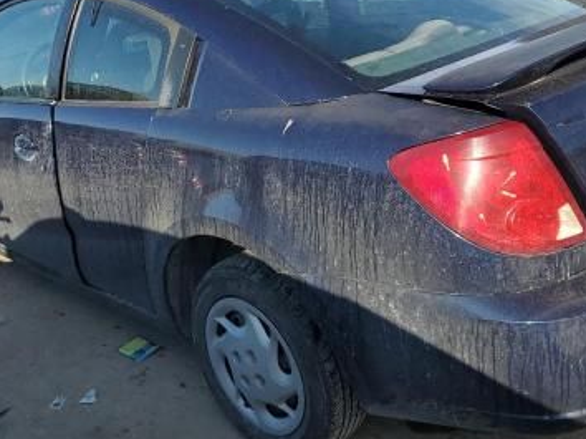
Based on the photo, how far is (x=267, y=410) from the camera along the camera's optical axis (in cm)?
276

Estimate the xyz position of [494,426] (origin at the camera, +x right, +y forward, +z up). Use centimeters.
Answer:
(51, 219, -53)

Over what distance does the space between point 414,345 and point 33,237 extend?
2.01 metres

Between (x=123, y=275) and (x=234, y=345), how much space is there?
2.09 feet

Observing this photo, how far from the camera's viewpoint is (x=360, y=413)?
2559 mm

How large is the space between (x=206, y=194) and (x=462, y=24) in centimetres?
106

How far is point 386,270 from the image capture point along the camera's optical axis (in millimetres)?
2168

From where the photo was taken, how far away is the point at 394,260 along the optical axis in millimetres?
2142

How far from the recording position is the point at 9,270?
447 cm

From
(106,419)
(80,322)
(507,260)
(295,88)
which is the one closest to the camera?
(507,260)

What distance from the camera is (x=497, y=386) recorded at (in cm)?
211

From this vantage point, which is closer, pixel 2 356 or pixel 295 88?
pixel 295 88

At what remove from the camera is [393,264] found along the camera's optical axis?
7.04 ft

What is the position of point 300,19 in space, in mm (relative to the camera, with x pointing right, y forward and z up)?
(24, 2696, 648)

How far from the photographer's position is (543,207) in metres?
2.05

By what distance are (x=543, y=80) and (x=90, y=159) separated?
1.66 meters

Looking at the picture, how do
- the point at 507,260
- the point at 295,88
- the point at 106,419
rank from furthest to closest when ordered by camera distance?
the point at 106,419, the point at 295,88, the point at 507,260

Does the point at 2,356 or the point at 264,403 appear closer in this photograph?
the point at 264,403

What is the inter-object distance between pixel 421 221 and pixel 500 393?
47 centimetres

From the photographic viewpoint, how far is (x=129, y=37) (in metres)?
2.96

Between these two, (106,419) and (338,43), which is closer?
(338,43)

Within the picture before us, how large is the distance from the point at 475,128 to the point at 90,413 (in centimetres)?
188

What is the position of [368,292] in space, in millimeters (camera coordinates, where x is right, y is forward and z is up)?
(197, 2227, -189)
